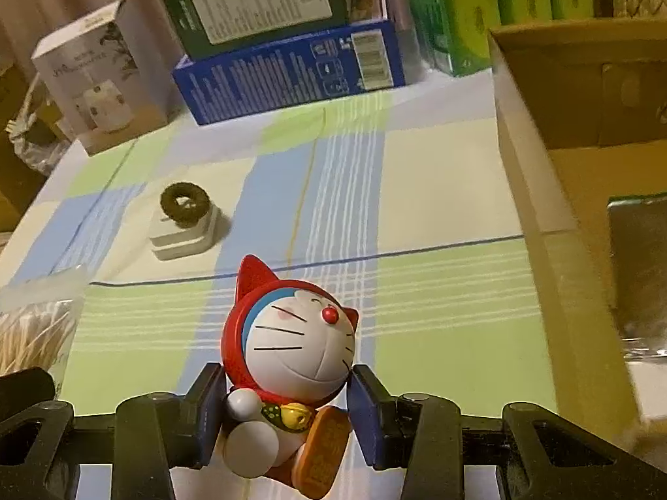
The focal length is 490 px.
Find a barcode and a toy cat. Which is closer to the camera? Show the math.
Barcode: pixel (370, 47), depth ~ 51.6 cm
Toy cat: pixel (289, 342), depth ~ 12.9 cm
Compare the depths: 12.9 < 51.6
Closer to the camera: toy cat
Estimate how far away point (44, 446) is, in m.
0.072
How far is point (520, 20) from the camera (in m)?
0.494
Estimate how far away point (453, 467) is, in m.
0.070
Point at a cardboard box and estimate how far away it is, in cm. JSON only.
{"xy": [605, 109], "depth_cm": 35.3}
